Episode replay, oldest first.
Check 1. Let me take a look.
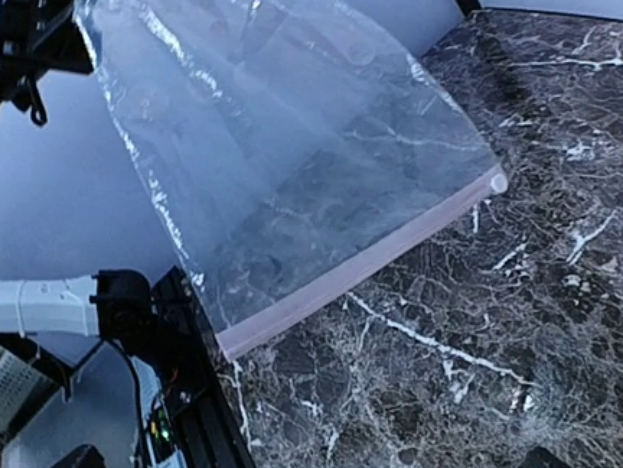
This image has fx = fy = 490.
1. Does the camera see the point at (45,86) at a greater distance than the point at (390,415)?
Yes
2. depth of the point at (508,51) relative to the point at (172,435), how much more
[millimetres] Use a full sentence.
The additional distance from the camera to the point at (508,51), beyond the point at (172,435), is 106mm.
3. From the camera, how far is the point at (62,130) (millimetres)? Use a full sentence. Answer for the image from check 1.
Measured from the camera, the point at (62,130) is 663mm away.
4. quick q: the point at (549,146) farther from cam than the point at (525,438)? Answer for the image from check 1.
Yes
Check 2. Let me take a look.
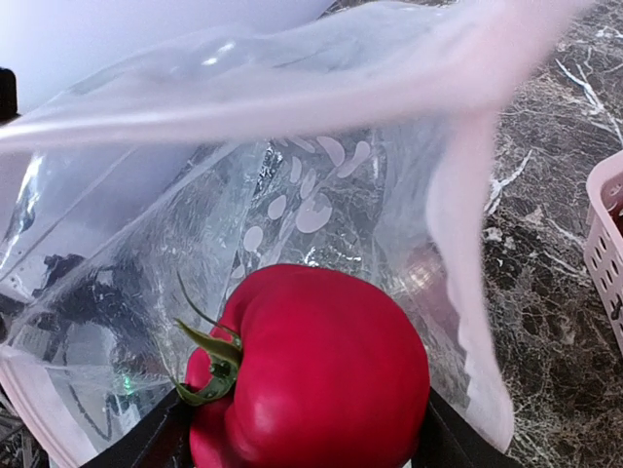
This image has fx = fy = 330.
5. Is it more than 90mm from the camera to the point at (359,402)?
No
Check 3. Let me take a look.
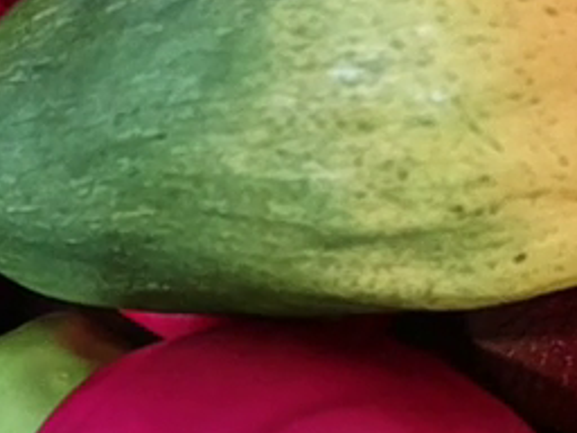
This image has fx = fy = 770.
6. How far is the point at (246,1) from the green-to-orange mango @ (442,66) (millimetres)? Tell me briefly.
Straight-line distance, the point at (246,1) to the green-to-orange mango @ (442,66): 18mm.
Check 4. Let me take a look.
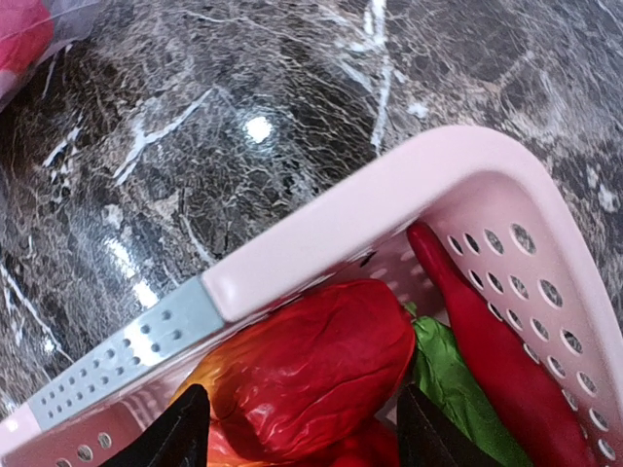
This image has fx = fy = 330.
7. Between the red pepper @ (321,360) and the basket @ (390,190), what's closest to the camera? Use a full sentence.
Of the red pepper @ (321,360) and the basket @ (390,190), the lower depth value goes to the basket.
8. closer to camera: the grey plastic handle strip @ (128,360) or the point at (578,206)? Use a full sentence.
Of the grey plastic handle strip @ (128,360) and the point at (578,206), the lower depth value goes to the grey plastic handle strip @ (128,360).
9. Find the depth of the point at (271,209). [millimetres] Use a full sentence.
The distance from the camera to the point at (271,209) is 144mm.
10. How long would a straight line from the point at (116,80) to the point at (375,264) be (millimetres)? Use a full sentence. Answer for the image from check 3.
Measured in 3D, the distance from the point at (116,80) to the point at (375,264) is 30mm.
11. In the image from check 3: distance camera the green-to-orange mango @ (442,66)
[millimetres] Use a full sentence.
In camera coordinates, the green-to-orange mango @ (442,66) has a depth of 55mm.
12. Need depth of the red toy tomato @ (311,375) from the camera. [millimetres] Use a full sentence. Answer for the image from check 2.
Looking through the camera, the red toy tomato @ (311,375) is about 63mm away.
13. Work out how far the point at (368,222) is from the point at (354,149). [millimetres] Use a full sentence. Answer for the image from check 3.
The 3D distance between the point at (368,222) and the point at (354,149) comes to 7mm.
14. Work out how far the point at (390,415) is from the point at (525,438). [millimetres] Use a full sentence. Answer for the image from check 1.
The point at (390,415) and the point at (525,438) are 124mm apart.
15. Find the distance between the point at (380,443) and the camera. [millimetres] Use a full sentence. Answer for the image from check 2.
In camera coordinates, the point at (380,443) has a depth of 63mm.
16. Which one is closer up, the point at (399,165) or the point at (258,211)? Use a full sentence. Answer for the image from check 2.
Checking the point at (399,165) against the point at (258,211), the one with less depth is the point at (399,165).
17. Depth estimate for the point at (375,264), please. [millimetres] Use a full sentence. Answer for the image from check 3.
The z-distance from the camera to the point at (375,264) is 69mm.
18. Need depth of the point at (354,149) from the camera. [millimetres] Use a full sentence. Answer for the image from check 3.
The z-distance from the camera to the point at (354,149) is 60mm.
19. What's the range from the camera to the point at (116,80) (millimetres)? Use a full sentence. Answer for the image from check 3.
Relative to the camera, the point at (116,80) sits at a depth of 72mm.
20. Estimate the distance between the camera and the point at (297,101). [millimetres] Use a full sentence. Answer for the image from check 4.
The range from the camera to the point at (297,101) is 144mm.
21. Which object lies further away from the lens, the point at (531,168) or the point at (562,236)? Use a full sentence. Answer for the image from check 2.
Comparing the point at (531,168) with the point at (562,236), the object at greater depth is the point at (531,168).
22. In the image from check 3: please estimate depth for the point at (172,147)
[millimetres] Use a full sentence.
The image puts the point at (172,147) at a depth of 69mm.
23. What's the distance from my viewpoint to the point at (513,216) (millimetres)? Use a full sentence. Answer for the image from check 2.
Seen from the camera, the point at (513,216) lies at a depth of 213mm.
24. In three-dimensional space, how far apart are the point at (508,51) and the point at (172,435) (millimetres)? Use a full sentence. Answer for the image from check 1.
The distance from the point at (508,51) to the point at (172,435) is 690mm.
